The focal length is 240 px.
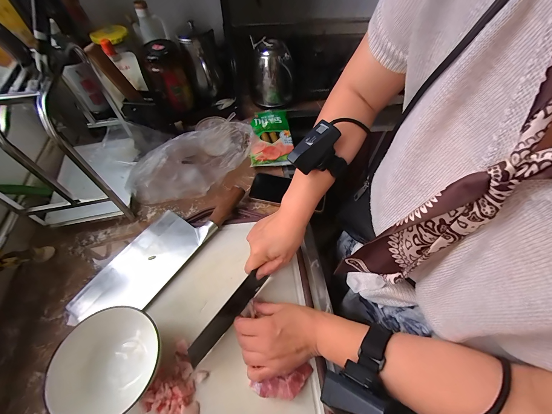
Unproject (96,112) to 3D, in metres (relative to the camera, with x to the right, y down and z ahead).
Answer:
(-0.443, -0.232, 0.586)

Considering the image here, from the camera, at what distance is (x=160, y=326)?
0.360m

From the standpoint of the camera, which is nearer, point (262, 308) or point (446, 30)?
point (446, 30)

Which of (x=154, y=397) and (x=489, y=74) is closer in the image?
(x=489, y=74)

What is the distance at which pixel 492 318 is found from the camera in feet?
0.568

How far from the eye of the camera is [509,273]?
16.3 centimetres

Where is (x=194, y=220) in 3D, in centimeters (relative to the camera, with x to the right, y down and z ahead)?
(-16.6, 2.8, 48.4)

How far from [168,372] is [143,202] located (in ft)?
1.085

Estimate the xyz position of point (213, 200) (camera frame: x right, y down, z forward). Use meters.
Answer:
(-0.137, -0.014, 0.521)

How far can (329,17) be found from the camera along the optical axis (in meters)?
1.076

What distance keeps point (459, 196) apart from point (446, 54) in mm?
122

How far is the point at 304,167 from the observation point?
0.310 metres

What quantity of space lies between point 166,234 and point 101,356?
0.203 metres

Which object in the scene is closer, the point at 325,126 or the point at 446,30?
the point at 446,30

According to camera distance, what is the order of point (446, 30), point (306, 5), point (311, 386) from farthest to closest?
point (306, 5) → point (311, 386) → point (446, 30)

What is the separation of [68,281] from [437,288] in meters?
0.554

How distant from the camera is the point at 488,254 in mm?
177

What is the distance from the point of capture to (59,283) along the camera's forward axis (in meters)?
0.424

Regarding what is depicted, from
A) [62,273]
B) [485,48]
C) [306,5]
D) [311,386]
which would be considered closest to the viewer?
[485,48]

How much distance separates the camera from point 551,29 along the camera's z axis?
121 millimetres

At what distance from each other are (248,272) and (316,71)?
77.8 centimetres

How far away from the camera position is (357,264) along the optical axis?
11.18 inches

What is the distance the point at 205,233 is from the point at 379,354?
330 mm
